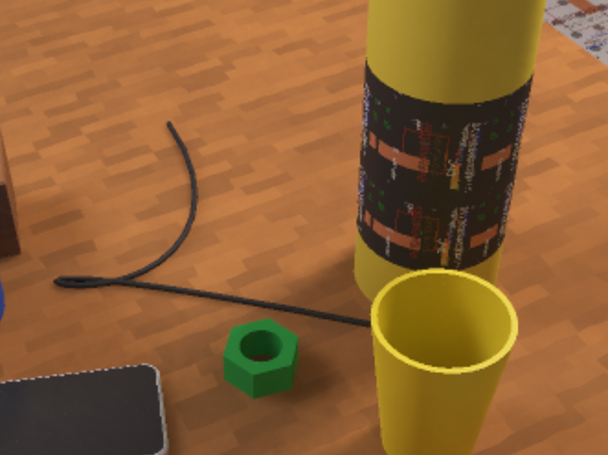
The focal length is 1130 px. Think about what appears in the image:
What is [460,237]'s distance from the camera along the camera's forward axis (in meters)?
0.628

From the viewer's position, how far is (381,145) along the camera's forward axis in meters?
0.607

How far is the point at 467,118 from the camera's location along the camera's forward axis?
0.575 m

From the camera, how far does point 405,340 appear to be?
58.7 centimetres

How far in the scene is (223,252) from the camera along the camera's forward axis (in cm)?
71.5

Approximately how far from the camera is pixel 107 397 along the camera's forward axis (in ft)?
2.008

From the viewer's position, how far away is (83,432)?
0.593m

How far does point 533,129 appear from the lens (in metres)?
0.816

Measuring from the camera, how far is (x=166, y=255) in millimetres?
706
